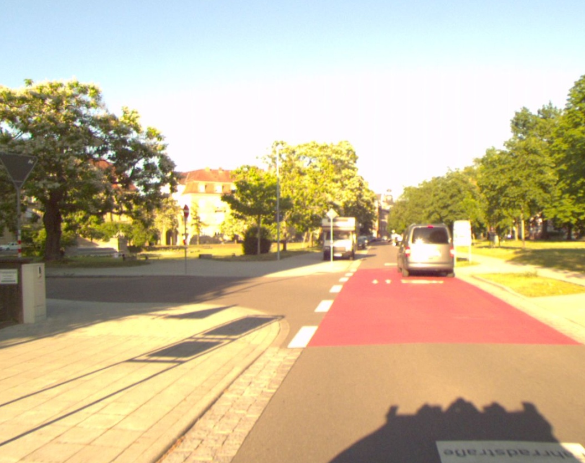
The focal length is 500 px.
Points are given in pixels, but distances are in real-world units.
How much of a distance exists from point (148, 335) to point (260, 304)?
13.1 ft

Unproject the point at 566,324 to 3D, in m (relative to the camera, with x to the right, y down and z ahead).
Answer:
(4.89, 1.64, 8.58)

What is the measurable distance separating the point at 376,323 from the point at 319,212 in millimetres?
42522

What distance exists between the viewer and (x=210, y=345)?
7.78m

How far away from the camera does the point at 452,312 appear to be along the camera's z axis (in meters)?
10.0

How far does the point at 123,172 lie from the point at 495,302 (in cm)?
2267

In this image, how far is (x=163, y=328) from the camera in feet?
29.9

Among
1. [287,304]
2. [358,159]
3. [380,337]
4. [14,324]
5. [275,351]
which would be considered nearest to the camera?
[275,351]

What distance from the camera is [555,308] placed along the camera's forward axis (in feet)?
33.7

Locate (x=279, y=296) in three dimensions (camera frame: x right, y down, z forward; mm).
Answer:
(-318, 1750, 13571)

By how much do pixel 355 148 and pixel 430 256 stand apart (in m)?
59.0

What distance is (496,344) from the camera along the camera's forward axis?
7.13m

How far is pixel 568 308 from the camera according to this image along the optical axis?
33.0ft

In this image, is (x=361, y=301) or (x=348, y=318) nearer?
(x=348, y=318)

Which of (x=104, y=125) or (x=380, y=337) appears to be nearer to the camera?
(x=380, y=337)

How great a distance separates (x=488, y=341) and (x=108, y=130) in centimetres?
2544

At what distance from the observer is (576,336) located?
25.2 feet

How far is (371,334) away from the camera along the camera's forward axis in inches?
321

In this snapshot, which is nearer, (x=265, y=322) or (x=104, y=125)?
(x=265, y=322)

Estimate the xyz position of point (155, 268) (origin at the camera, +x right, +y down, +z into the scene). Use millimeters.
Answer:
(-6548, 1830, 24973)

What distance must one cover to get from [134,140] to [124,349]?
2194 centimetres

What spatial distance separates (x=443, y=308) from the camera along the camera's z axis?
10678mm

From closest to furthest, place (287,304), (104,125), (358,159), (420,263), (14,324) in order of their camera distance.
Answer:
1. (14,324)
2. (287,304)
3. (420,263)
4. (104,125)
5. (358,159)
